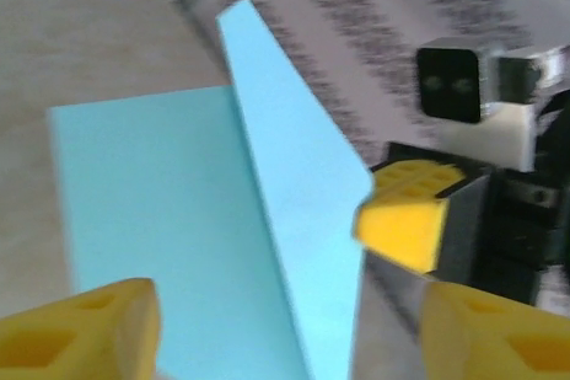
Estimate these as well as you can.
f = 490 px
**How far sideways must you move the gripper to be aligned with the narrow turquoise-blue paper plane at pixel [224, 194]?**
Something like 1.1 in to the left.

**If we only count the gripper's forward direction, how far is the narrow turquoise-blue paper plane at pixel [224, 194] from the fingertips?**
About 4.1 in.

